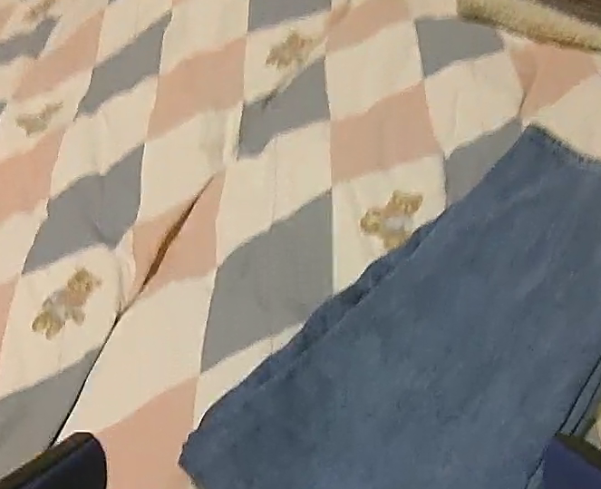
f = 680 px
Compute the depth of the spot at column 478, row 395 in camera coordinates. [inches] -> 18.6 in
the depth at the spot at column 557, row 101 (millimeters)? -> 747 mm
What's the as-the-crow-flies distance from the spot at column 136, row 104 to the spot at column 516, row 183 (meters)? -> 0.481 m
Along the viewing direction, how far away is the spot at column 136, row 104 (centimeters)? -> 82.6 cm
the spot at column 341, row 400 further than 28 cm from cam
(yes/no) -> Yes
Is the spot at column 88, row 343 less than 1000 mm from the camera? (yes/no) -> Yes
